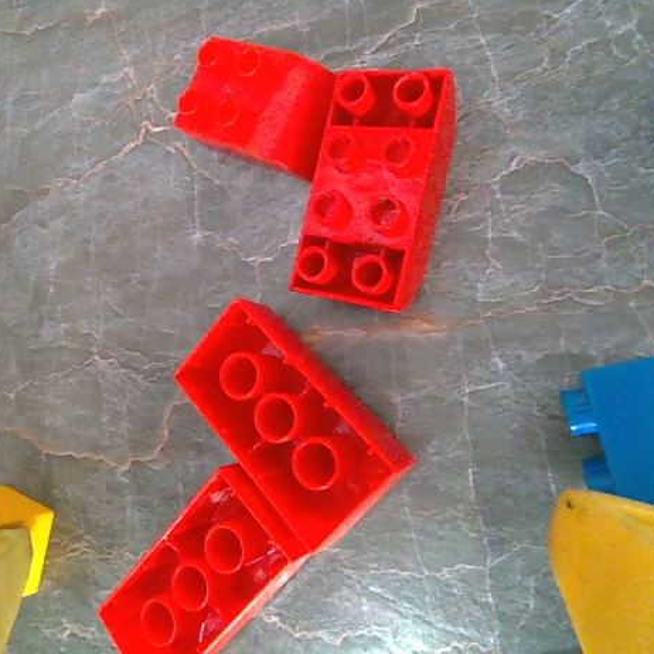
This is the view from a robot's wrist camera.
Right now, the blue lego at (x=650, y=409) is 72 millimeters from the gripper tips.
